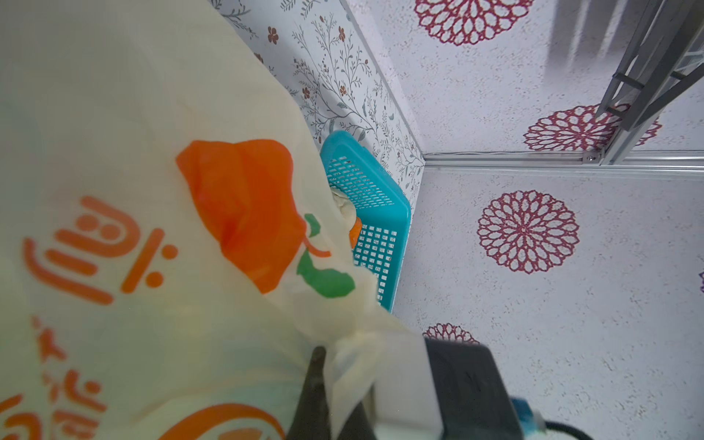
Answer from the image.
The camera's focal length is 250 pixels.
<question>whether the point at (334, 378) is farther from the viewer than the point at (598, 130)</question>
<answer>no</answer>
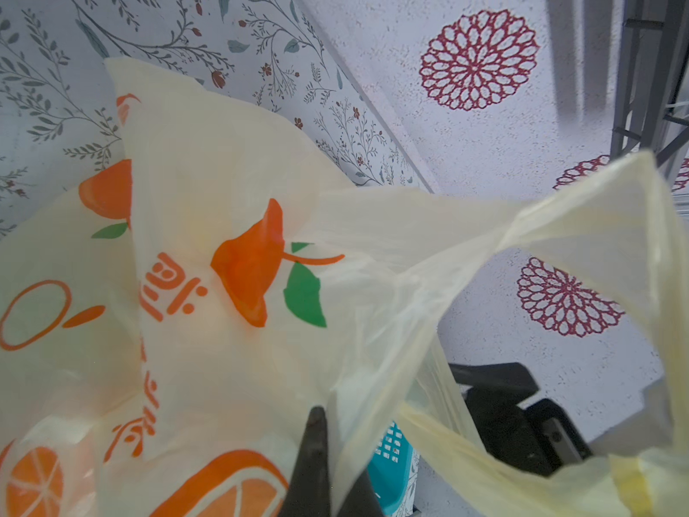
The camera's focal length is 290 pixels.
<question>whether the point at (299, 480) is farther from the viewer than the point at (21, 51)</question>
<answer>no</answer>
